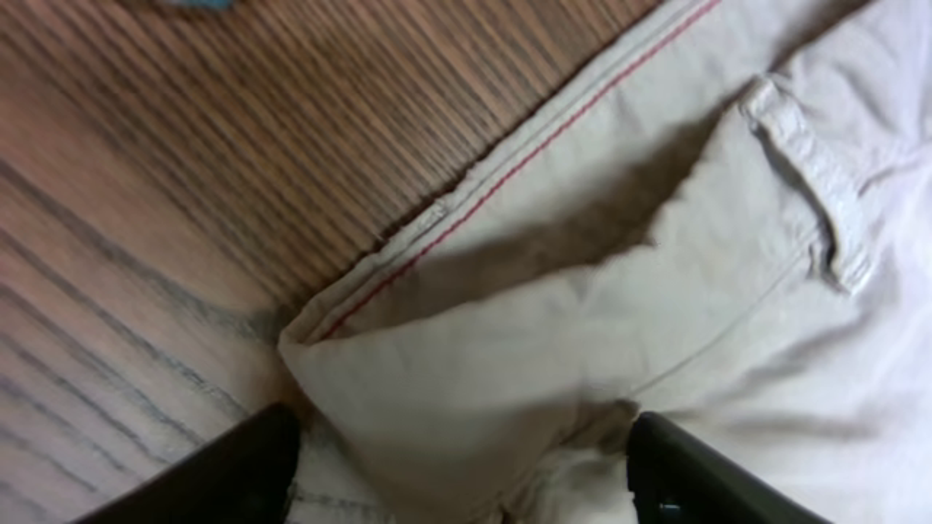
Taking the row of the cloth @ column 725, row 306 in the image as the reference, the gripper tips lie below it.
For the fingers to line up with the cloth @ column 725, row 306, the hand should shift 6.2 cm to the right.
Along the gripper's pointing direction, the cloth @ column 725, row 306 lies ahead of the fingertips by 2.5 cm.
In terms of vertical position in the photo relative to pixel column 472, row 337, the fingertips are further down.
